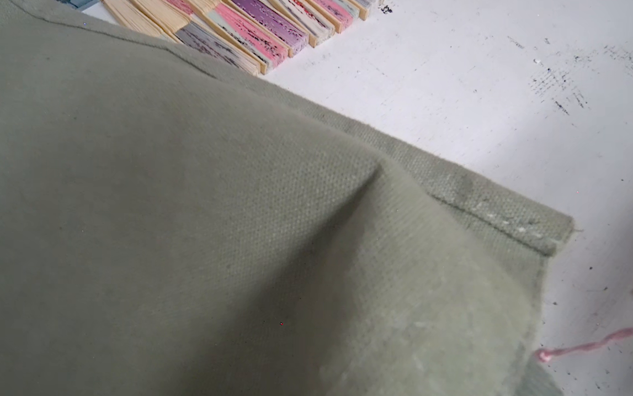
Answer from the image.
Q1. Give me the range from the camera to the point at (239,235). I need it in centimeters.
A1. approximately 10.7 centimetres

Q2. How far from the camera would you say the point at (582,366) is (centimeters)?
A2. approximately 28.3 centimetres

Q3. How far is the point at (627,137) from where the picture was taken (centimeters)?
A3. approximately 38.4 centimetres

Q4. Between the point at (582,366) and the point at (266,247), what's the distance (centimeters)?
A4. approximately 29.5 centimetres

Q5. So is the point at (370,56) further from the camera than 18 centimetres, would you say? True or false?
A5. true

